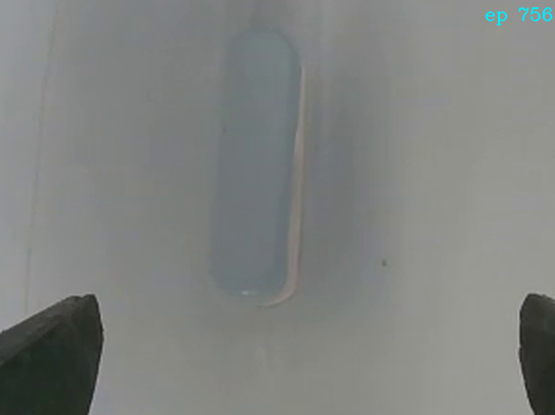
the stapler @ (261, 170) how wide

3.7 cm

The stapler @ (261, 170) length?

11.8 cm

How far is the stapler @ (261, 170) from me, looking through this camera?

31.4 cm

